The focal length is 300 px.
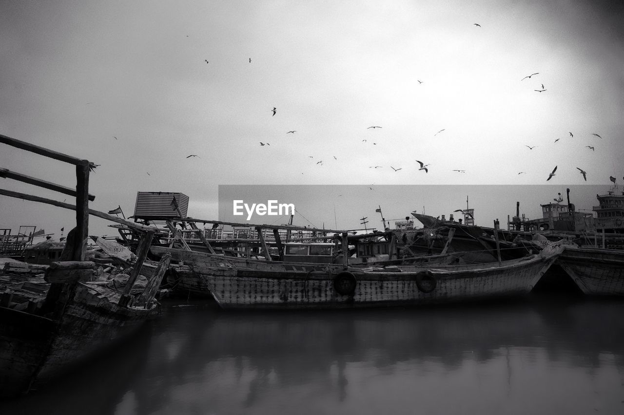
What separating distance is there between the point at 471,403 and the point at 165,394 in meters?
4.73

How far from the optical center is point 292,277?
9805 millimetres

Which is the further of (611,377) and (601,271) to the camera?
(601,271)

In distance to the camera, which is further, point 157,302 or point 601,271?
point 601,271

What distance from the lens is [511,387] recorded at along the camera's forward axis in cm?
490

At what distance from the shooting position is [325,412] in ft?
13.9

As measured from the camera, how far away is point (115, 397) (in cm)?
457

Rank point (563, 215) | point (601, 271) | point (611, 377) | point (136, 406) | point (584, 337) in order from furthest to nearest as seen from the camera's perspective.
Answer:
point (563, 215), point (601, 271), point (584, 337), point (611, 377), point (136, 406)

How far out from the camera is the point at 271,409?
430cm

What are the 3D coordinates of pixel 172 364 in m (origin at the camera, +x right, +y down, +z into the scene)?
(-2.79, 3.13, 5.91)

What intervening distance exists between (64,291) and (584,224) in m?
33.6

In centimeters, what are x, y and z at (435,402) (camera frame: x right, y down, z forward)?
(187, 294, 446)

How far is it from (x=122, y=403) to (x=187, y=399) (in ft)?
3.03

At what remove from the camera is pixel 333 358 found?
6223 mm

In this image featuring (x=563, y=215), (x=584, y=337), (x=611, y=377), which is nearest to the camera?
(x=611, y=377)

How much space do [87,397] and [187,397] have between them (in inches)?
56.8

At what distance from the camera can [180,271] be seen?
12.6 metres

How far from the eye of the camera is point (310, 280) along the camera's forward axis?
998cm

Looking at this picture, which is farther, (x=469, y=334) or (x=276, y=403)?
(x=469, y=334)

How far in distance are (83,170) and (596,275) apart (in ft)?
57.8

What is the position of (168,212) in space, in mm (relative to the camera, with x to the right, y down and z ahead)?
(-11537, 372, 23766)

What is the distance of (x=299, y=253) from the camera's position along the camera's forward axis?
14.2 meters

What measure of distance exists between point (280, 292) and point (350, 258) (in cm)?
711
